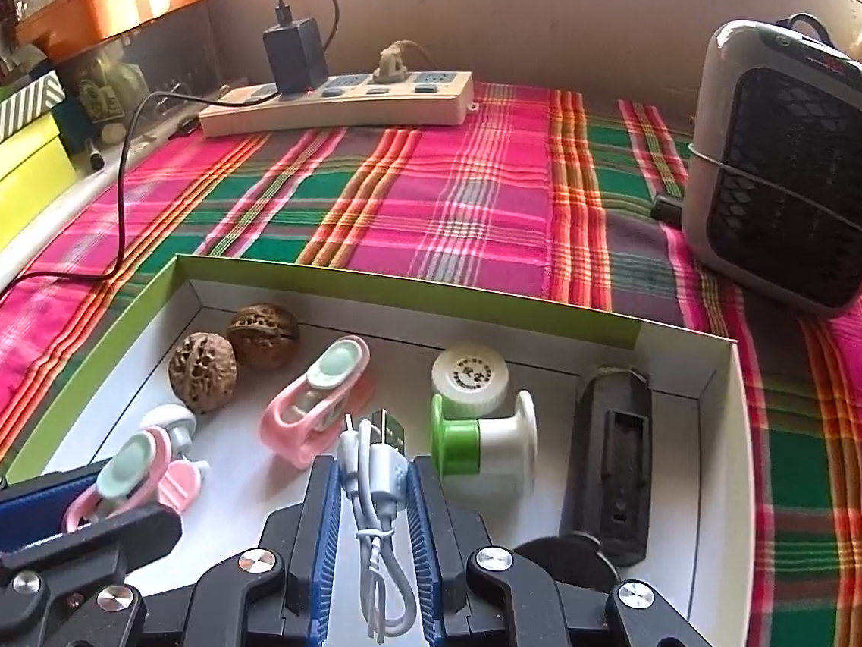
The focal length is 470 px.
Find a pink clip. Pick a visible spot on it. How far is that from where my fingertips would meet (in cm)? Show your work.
Where the fingertips would meet: pixel (372, 482), depth ≈ 12.9 cm
Pink clip: pixel (302, 421), depth ≈ 15.0 cm
Ahead = object depth - fingertip depth = 15.0 - 12.9 = 2.1 cm
Right of the fingertips ≈ -2.3 cm
Down from the fingertips ≈ -1.4 cm
Total distance = √(ahead² + right² + down²) = √(2.1² + (-2.3)² + (-1.4)²) = 3.4 cm
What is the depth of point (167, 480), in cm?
12.6
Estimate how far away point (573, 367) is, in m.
0.162
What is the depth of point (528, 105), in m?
0.347
